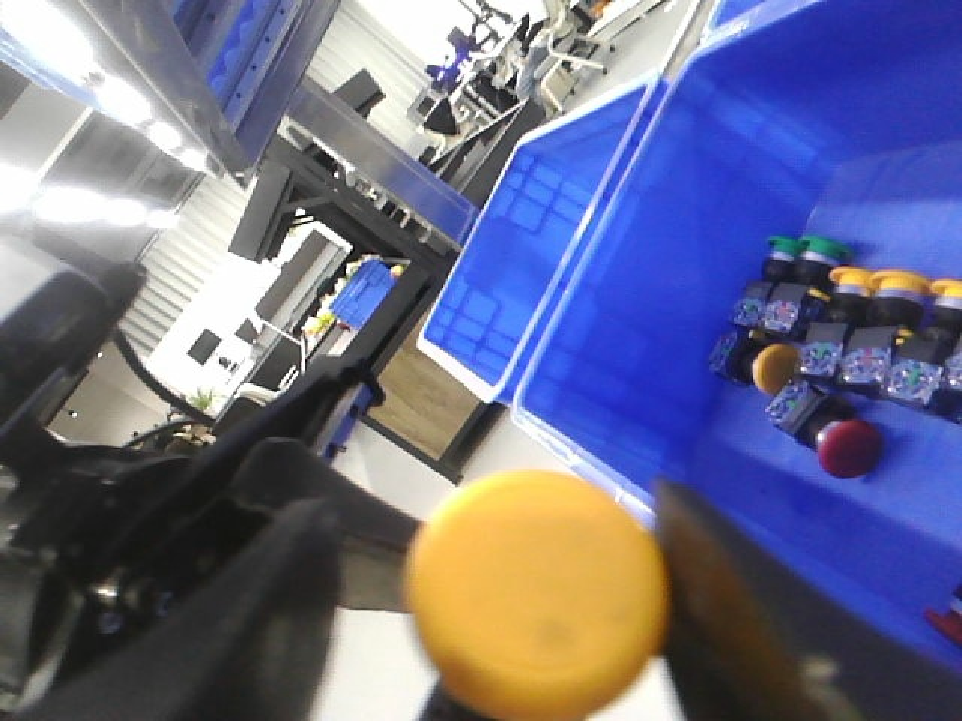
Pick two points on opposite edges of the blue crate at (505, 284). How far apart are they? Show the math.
Real size ≈ 32.8 cm
Opposite edges: (459, 377), (599, 99)
Size in the image = √((599 - 459)² + (377 - 99)²) = 311 px
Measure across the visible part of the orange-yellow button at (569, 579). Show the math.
Real size ≈ 3.7 cm
Opposite edges: (426, 651), (652, 538)
Size in the image = √((652 - 426)² + (651 - 538)²) = 253 px
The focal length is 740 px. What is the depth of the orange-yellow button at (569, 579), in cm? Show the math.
Depth = focal length · real size / size in the image = 740 · 3.7 / 253 = 10.8 cm
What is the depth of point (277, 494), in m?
0.176
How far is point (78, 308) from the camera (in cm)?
17.2
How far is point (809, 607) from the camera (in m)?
0.078
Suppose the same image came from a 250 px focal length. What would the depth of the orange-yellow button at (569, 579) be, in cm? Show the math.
Depth = focal length · real size / size in the image = 250 · 3.7 / 253 = 3.7 cm
